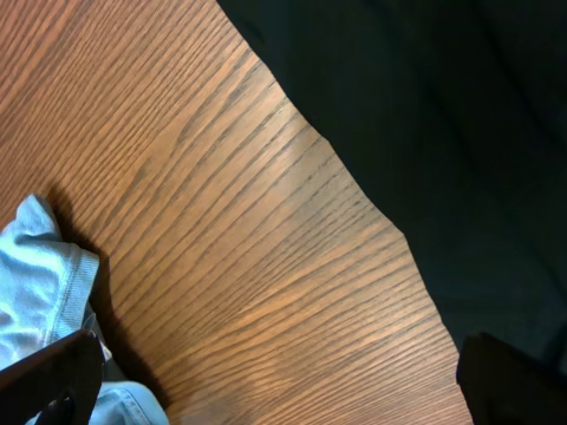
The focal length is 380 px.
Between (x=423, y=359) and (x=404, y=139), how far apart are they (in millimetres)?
156

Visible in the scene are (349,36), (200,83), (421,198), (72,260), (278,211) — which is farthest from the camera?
(72,260)

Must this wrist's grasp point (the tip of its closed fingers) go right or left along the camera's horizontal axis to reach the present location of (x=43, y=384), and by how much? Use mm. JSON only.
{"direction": "left", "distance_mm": 45}

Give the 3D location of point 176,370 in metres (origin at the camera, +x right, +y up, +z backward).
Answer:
(-0.089, -0.131, -0.318)

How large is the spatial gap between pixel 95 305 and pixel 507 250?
298 millimetres

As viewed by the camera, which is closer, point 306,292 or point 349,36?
point 349,36

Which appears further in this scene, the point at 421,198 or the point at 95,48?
the point at 95,48

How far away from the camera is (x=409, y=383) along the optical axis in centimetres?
26.9

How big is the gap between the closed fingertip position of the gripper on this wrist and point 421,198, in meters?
0.134

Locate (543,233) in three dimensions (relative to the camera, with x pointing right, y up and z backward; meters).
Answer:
(0.129, -0.010, -0.189)

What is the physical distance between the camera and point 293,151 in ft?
0.731

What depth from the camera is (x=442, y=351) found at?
0.252 metres

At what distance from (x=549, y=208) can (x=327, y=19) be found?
5.42 inches

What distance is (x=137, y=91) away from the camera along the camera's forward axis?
0.230 meters

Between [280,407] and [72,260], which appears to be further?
[280,407]

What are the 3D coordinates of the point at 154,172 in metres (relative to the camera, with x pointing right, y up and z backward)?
(-0.085, 0.026, -0.250)

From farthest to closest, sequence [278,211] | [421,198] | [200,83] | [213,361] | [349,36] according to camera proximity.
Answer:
1. [213,361]
2. [278,211]
3. [200,83]
4. [421,198]
5. [349,36]

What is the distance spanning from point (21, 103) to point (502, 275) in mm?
315

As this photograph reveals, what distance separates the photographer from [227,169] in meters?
0.237

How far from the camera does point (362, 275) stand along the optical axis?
24.4 centimetres

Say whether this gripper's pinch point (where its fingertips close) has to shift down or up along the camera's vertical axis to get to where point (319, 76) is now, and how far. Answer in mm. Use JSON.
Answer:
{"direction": "up", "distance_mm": 101}

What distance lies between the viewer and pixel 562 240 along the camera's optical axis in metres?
0.189

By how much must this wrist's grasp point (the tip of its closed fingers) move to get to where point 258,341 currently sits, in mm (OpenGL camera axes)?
(-18, -62, -190)

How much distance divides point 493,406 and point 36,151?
11.70 inches

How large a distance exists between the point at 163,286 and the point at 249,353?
83 millimetres

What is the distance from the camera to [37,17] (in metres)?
0.227

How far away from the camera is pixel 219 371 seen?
307 mm
